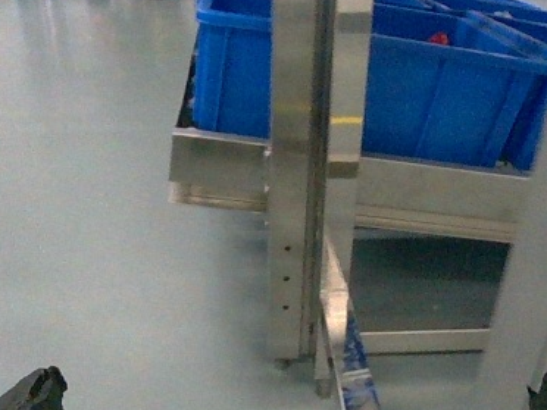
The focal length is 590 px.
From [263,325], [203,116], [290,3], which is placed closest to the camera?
[290,3]

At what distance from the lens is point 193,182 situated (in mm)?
822

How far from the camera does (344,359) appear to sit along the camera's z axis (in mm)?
669

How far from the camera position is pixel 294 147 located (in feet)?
2.413

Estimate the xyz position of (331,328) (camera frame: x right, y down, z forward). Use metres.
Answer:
(0.069, 0.149, 0.704)

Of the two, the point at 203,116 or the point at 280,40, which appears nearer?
the point at 280,40

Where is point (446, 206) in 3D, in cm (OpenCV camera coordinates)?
(24.7, 0.4, 86.3)

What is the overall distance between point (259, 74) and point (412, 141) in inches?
9.54

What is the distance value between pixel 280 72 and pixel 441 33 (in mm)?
527

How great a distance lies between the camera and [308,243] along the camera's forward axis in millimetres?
805

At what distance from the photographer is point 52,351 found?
92.6 centimetres

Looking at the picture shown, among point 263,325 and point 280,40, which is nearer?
point 280,40

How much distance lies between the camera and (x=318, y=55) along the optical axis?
691mm

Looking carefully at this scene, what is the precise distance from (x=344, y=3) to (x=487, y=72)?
0.298 metres

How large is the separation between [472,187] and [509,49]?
0.224 m

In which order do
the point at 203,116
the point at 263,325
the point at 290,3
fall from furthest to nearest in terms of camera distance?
1. the point at 263,325
2. the point at 203,116
3. the point at 290,3

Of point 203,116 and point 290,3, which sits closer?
point 290,3

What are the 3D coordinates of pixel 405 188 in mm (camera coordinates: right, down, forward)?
(184, -21, 845)

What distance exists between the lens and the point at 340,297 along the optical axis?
75.7cm

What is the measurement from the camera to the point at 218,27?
780mm

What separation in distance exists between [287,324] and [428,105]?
36.8 centimetres

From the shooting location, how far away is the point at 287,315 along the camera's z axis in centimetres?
85.0

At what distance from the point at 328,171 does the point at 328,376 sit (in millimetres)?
327
